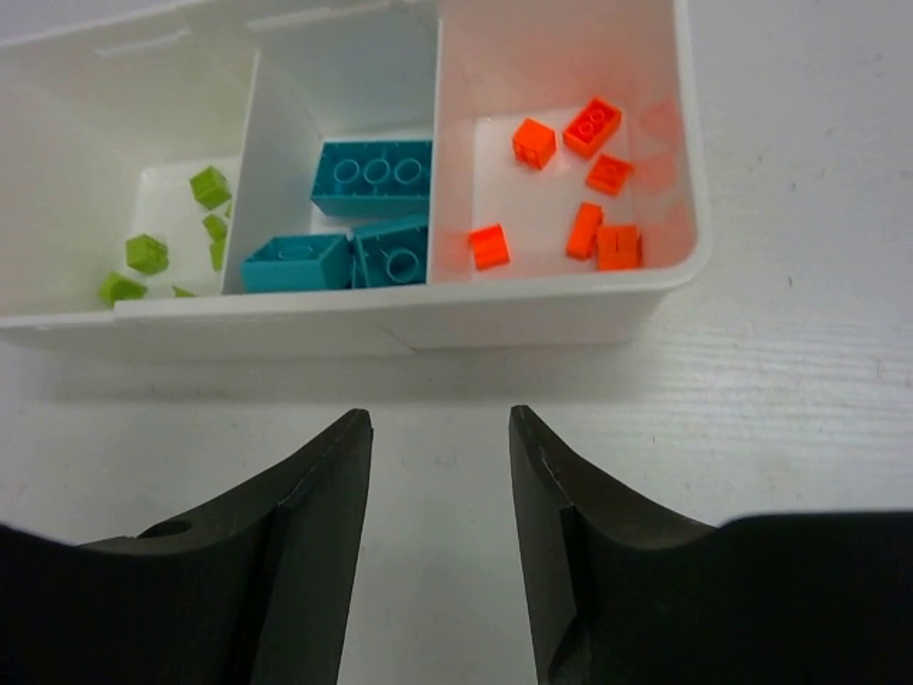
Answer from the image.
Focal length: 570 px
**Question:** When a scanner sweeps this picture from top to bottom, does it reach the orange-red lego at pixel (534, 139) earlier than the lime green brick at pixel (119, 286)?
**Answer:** Yes

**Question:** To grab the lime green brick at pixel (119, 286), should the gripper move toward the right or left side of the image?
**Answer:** Left

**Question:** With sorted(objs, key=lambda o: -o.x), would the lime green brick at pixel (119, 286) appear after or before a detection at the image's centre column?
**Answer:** After

